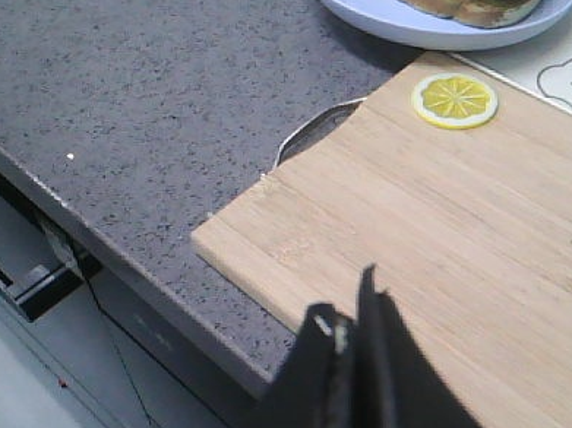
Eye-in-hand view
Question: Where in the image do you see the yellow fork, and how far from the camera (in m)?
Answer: Can't see any yellow fork

Question: Camera-to-cutting board near x=563, y=263 range in m? Just the number.
Answer: 0.394

